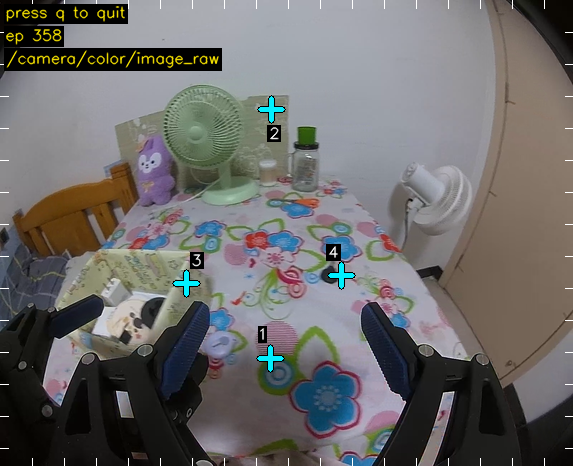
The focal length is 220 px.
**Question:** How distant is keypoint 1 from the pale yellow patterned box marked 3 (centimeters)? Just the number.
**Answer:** 13.8

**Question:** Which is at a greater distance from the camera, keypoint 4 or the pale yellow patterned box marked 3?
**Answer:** keypoint 4

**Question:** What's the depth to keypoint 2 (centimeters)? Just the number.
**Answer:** 58.8

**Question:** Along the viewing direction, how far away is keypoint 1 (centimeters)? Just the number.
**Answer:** 25.0

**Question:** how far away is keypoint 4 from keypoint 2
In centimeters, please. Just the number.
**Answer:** 54.0

